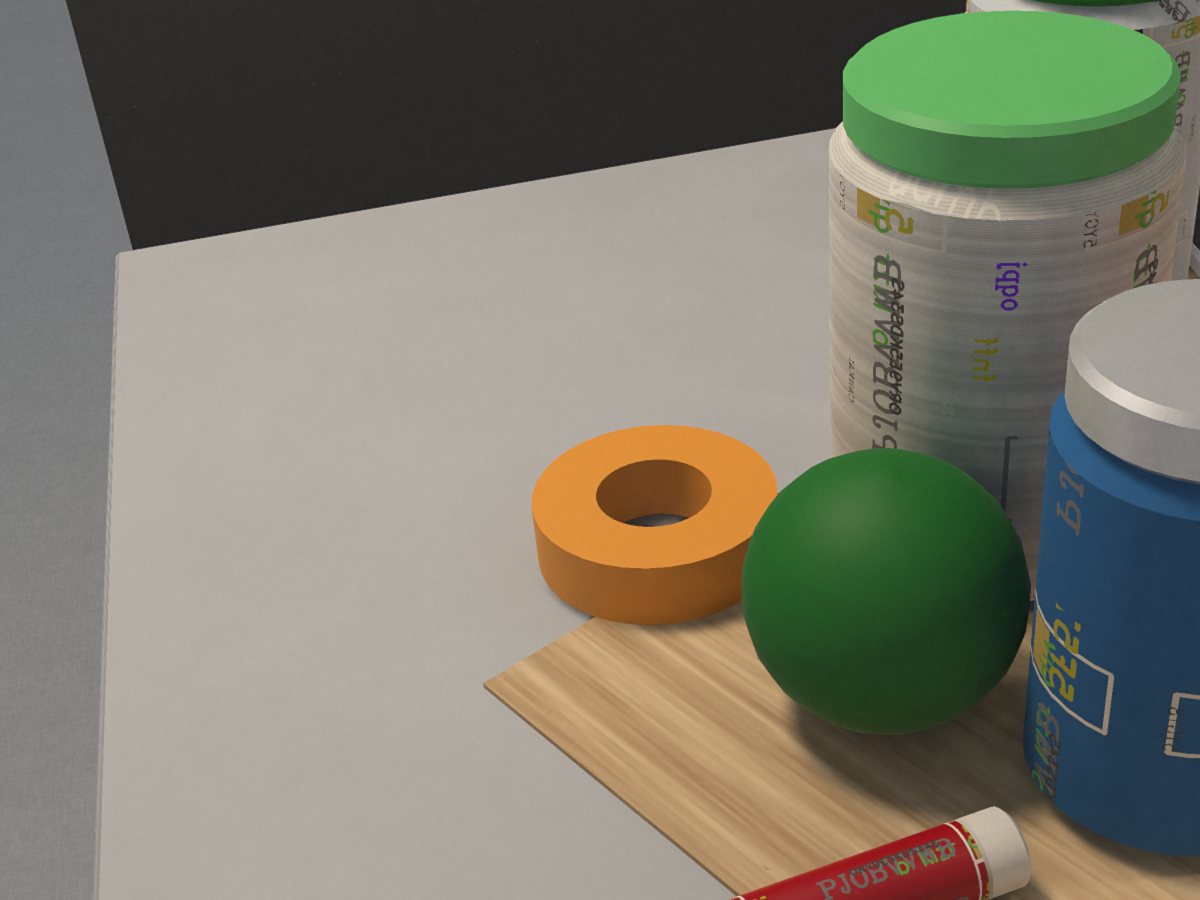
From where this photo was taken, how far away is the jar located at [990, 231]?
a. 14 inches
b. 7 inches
a
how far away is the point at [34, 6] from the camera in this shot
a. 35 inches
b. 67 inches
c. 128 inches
c
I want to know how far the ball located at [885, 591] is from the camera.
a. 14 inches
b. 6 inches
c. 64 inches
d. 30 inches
a
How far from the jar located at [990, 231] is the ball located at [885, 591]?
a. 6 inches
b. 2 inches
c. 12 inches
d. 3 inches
d
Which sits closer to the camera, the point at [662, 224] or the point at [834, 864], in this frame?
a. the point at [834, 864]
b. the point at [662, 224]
a
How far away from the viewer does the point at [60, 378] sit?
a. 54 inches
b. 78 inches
b
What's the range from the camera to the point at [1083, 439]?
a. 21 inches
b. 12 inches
b
